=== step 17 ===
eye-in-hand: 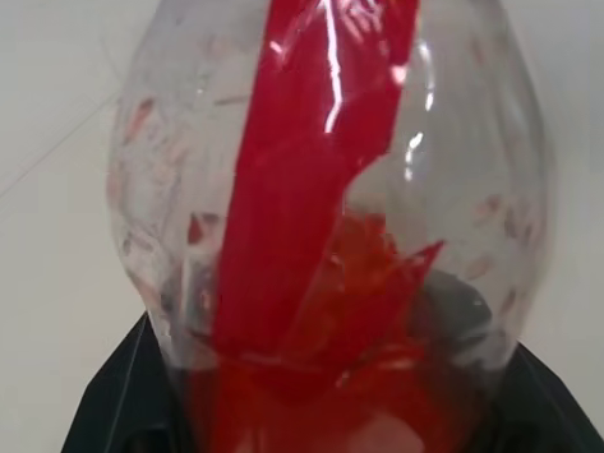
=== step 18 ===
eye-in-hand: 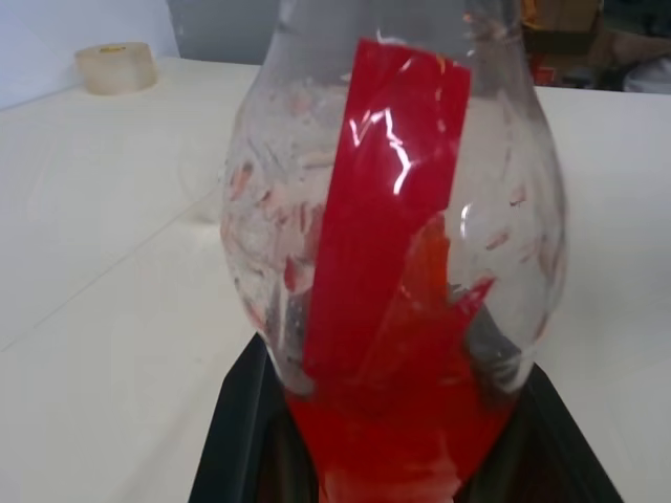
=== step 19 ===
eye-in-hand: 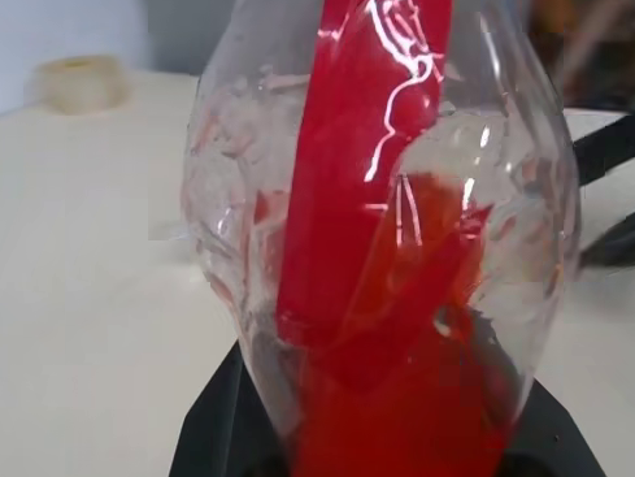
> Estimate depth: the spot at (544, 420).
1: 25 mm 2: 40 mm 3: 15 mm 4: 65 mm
4
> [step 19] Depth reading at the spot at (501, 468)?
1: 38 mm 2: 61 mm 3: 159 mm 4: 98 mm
2
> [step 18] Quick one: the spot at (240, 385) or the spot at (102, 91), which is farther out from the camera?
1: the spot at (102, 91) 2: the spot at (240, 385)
1
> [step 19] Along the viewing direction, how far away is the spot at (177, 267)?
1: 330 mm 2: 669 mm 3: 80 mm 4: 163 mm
1
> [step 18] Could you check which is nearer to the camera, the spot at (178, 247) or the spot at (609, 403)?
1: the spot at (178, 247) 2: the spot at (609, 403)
2
